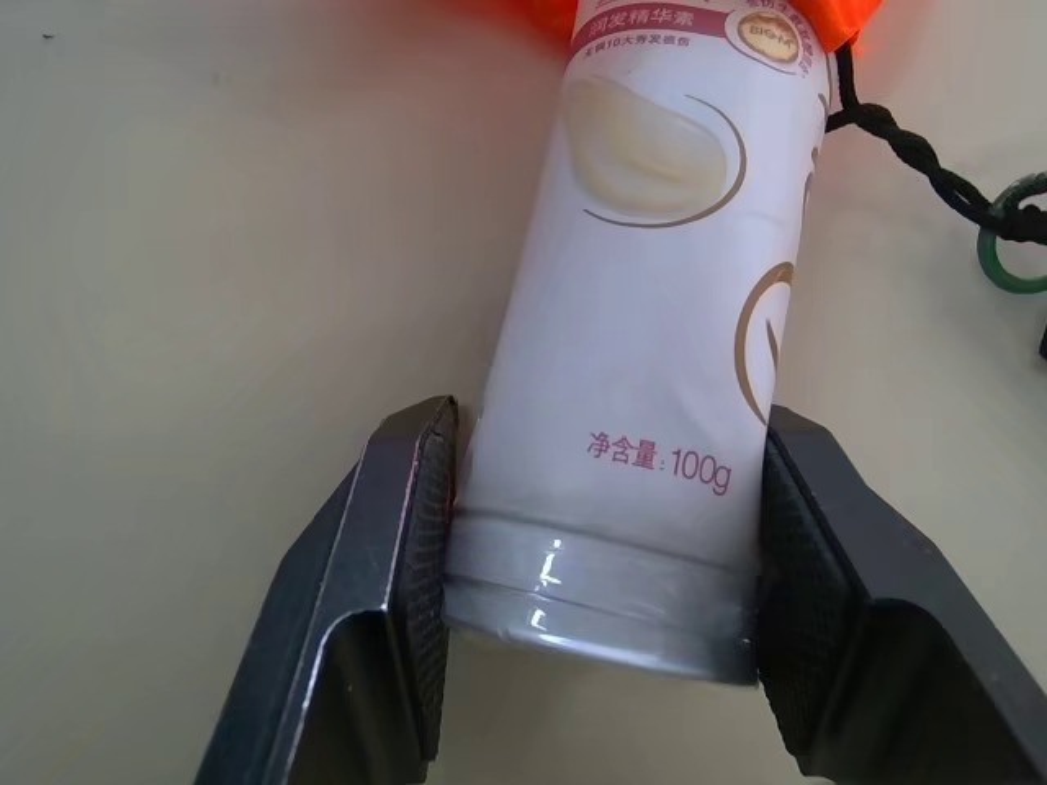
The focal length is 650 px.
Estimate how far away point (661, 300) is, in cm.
8.0
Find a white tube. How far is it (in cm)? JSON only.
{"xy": [606, 532], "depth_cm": 7.2}
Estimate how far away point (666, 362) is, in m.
0.077
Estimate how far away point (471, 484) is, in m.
0.081
